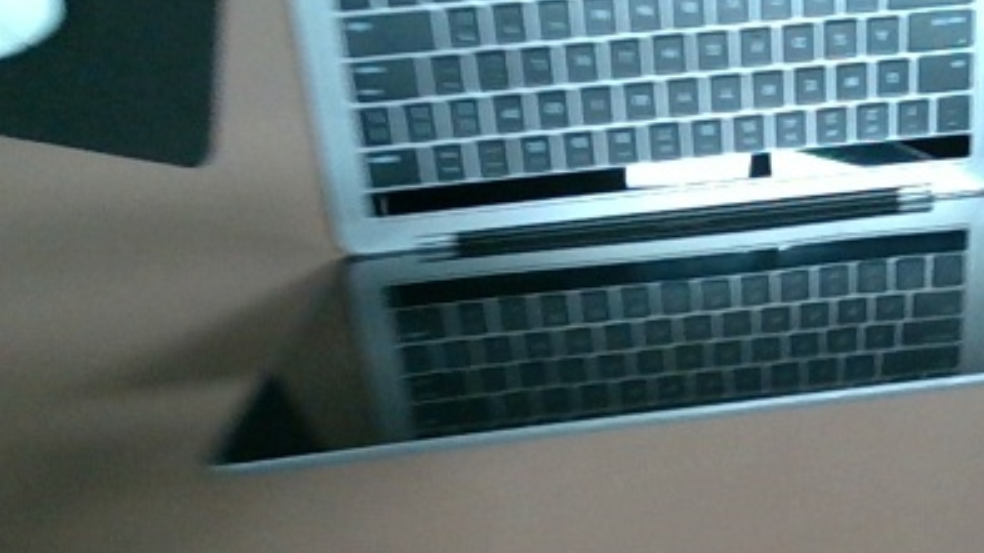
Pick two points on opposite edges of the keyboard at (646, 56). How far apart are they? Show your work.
Real size ≈ 27.1 cm
Edges: (345, 76), (972, 36)
Size in pixels = √((972 - 345)² + (76 - 36)²) = 628 px
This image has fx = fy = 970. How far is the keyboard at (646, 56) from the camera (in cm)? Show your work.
Depth = focal length · real size / size in pixels = 970 · 27.1 / 628 = 41.9 cm
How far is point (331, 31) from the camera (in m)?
0.396
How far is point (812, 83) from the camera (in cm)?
42.5
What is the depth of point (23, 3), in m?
0.370
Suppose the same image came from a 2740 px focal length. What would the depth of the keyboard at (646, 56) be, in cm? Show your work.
Depth = focal length · real size / size in pixels = 2740 · 27.1 / 628 = 118.2 cm
